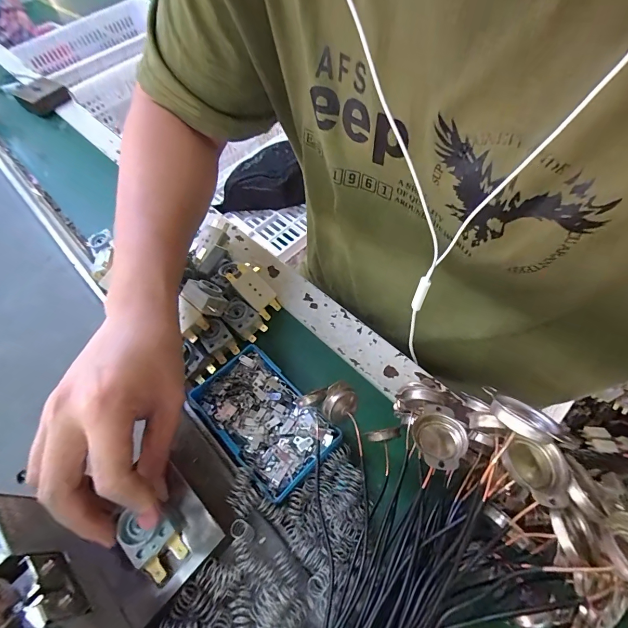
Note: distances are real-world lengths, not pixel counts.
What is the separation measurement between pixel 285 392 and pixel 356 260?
0.142m

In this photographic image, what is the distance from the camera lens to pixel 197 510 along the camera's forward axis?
0.226 m

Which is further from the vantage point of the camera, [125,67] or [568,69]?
[125,67]

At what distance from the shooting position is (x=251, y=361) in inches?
12.39

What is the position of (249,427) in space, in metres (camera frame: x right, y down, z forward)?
(-0.053, 0.092, 0.293)

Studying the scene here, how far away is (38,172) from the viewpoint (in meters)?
0.571

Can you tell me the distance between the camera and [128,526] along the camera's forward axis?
212 millimetres

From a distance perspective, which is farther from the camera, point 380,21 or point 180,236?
point 180,236

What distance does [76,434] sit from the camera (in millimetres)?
192

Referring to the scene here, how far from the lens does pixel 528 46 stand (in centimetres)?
15.8

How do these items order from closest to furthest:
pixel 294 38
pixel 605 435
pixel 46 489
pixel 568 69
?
pixel 568 69, pixel 46 489, pixel 294 38, pixel 605 435

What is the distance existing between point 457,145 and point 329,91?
0.321 ft

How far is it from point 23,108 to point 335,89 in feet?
2.743

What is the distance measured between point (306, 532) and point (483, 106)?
10.72 inches

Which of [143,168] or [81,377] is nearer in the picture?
[81,377]

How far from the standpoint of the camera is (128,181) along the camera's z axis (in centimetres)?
31.2

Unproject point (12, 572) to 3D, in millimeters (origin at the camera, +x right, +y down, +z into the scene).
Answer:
(-147, 126, 176)

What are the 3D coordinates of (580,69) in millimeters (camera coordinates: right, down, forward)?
(113, -104, 153)

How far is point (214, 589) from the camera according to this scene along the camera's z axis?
8.40 inches

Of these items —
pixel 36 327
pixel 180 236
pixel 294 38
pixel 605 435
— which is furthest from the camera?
pixel 605 435

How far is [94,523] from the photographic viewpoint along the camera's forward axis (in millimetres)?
201

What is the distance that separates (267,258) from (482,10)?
0.282m

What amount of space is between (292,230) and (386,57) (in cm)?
53.2
